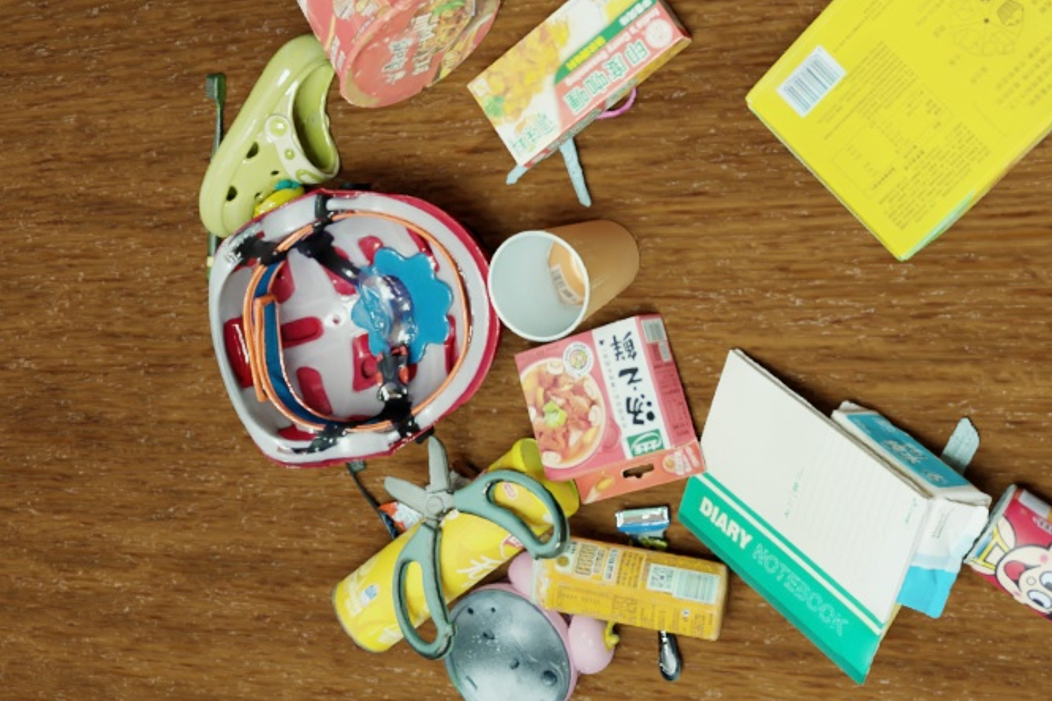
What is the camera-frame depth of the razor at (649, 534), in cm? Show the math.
Edge pixels: (650, 505), (665, 680)
Physical size parallel to the image plane ≈ 13.8 cm
Size in pixels = √((665 − 650)² + (680 − 505)²) = 176 px
Focal length ≈ 1450 px
Depth = focal length × physical size ÷ size in pixels = 1450 × 13.8 ÷ 176 = 113.7 cm
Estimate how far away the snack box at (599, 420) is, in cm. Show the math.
Edge pixels: (584, 331), (631, 491)
Physical size parallel to the image plane ≈ 12.7 cm
Size in pixels = √((631 − 584)² + (491 − 331)²) = 167 px
Depth = focal length × physical size ÷ size in pixels = 1450 × 12.7 ÷ 167 = 110.3 cm
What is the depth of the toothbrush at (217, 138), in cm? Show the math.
Edge pixels: (212, 72), (212, 260)
Physical size parallel to the image plane ≈ 16.3 cm
Size in pixels = 260 − 72 = 188 px
Depth = focal length × physical size ÷ size in pixels = 1450 × 16.3 ÷ 188 = 125.7 cm
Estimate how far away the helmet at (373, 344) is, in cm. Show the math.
Edge pixels: (210, 327), (500, 327)
Physical size parallel to the image plane ≈ 22.7 cm
Size in pixels = 500 − 210 = 290 px
Depth = focal length × physical size ÷ size in pixels = 1450 × 22.7 ÷ 290 = 113.5 cm
